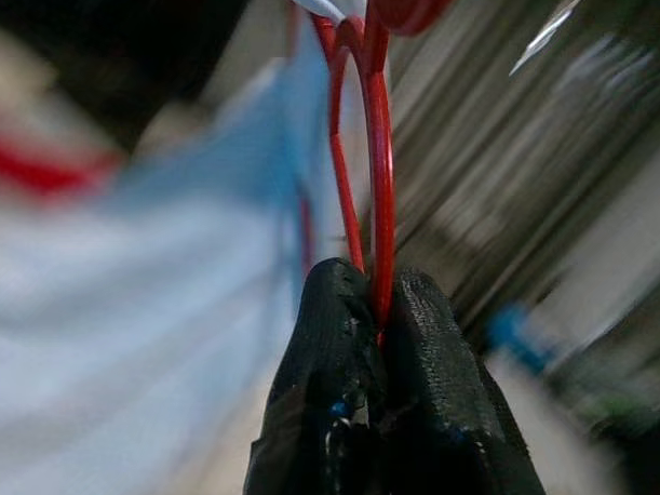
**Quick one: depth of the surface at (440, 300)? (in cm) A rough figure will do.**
8 centimeters

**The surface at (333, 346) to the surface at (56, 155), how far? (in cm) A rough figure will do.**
106 centimeters

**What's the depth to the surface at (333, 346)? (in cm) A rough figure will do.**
7 centimeters

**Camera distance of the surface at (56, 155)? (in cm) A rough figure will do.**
92 centimeters

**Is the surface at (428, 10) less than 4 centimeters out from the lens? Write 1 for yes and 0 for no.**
0

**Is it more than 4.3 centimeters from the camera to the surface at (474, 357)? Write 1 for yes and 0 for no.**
1

